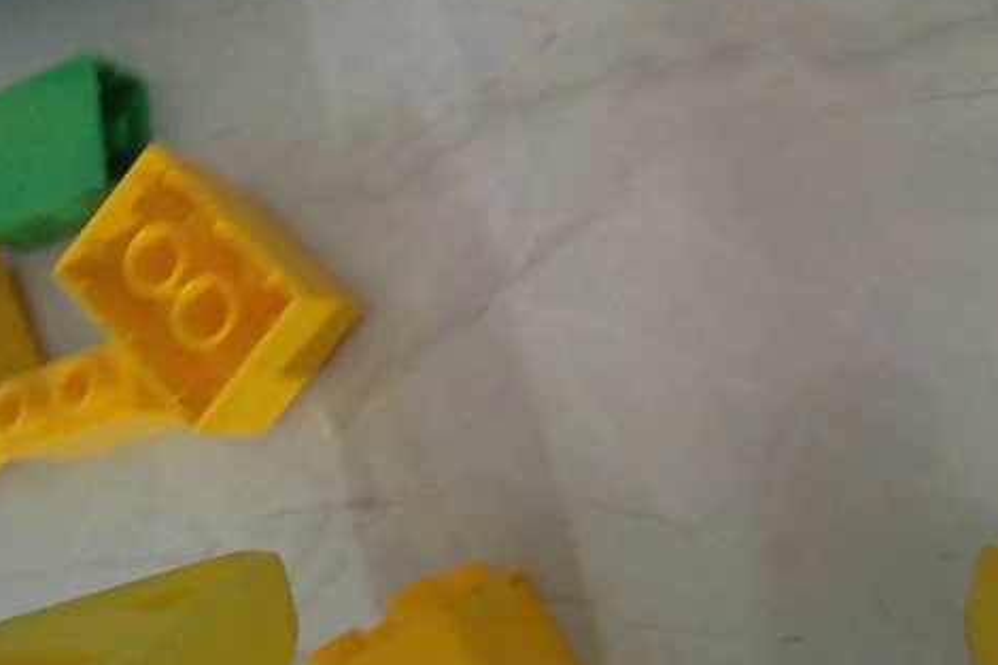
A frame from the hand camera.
- If a vertical line through the gripper splits the frame and I delete the piece holding the green brick @ (45, 147), is it the left or right piece that gets deleted?
A. right
B. left
- B.
- Is the green brick @ (45, 147)'s pixel x-coordinate less than half the image width?
A. yes
B. no
- A.
